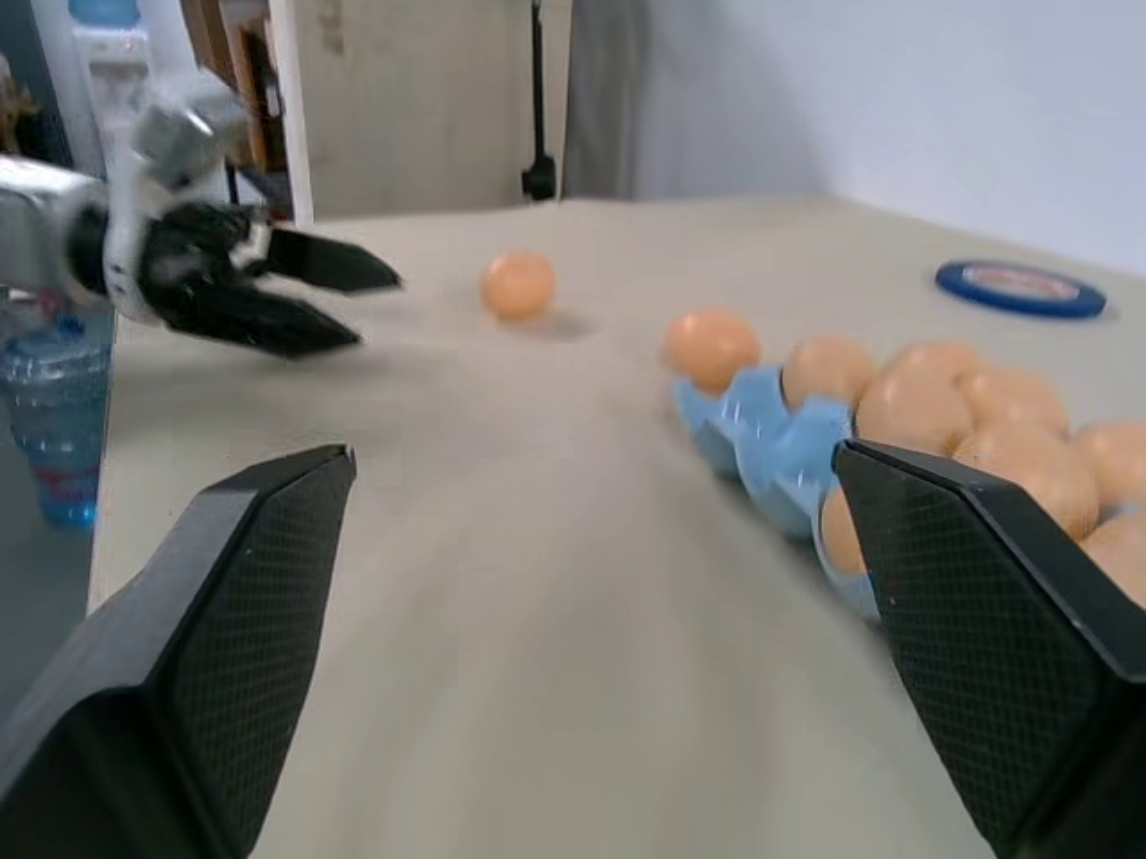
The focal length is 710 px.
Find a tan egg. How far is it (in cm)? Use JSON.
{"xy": [829, 365], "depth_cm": 29.0}
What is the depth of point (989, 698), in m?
0.07
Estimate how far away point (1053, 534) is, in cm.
6.9
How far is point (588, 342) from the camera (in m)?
0.42
